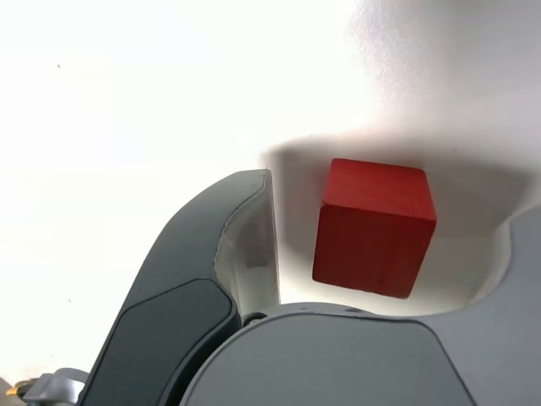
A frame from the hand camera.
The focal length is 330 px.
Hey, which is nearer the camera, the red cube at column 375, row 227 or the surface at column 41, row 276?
The red cube at column 375, row 227.
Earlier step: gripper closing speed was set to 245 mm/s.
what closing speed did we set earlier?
The closing speed was set to 245 mm/s.
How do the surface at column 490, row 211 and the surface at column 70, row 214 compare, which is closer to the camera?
The surface at column 490, row 211.
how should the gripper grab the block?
Close the jaws squarely on two opposite faces so it doesn't twist or slip.
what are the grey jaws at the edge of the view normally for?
gripping and holding objects
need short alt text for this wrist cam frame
A red cube sits on a white surface near the grey jaws of a gripper.
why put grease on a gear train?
It cuts friction and wear between the meshing teeth.
